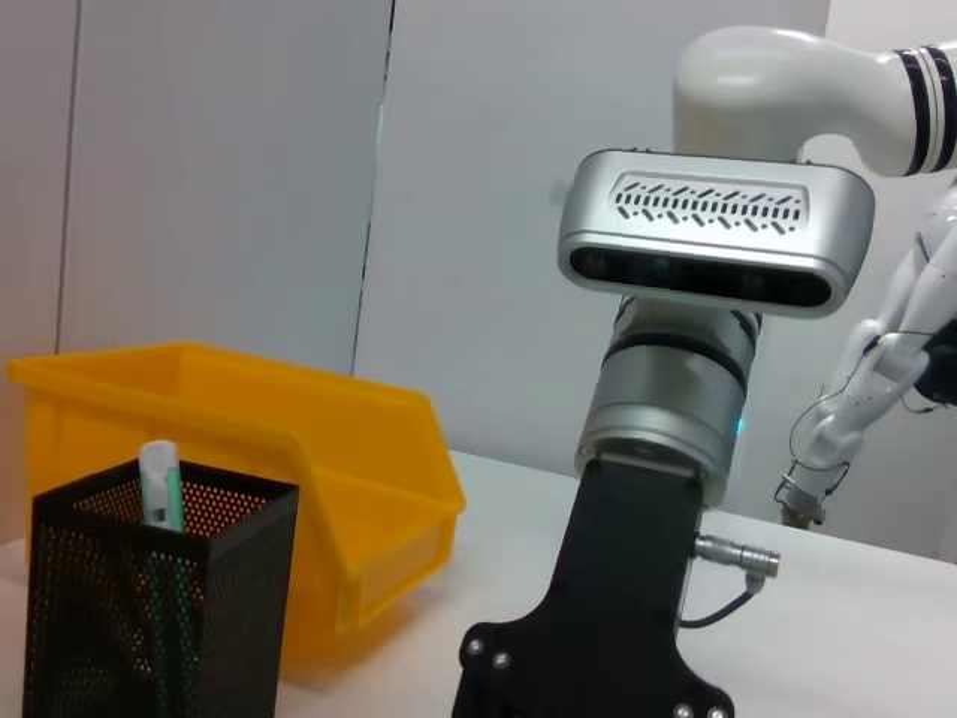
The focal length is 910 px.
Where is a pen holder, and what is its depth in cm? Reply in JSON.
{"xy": [150, 606], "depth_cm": 31.8}
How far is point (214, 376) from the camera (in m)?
0.589
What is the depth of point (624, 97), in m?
0.835
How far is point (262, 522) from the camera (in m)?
0.343
